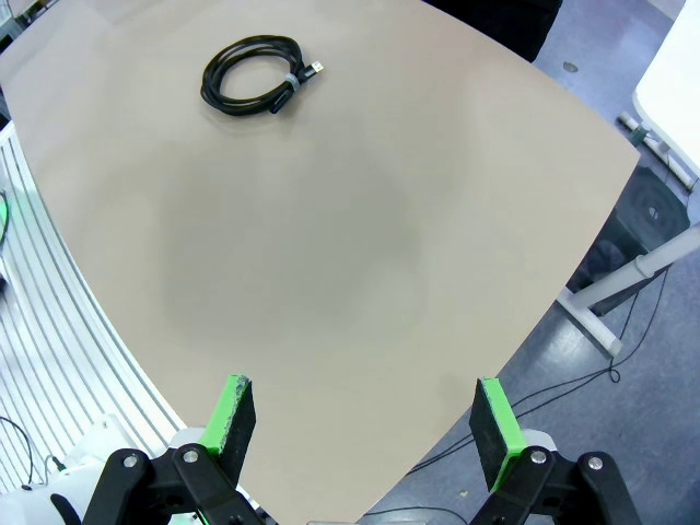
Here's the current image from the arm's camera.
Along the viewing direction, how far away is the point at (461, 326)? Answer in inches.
About 14.0 in from the camera.
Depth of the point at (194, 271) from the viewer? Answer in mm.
The point at (194, 271) sits about 384 mm away.
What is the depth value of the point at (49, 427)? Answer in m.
It's roughly 0.477 m from the lens.
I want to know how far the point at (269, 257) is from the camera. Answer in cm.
38.4 cm from the camera.
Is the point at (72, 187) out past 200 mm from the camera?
yes
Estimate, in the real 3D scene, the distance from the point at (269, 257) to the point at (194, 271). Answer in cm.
Just about 8.2 cm.
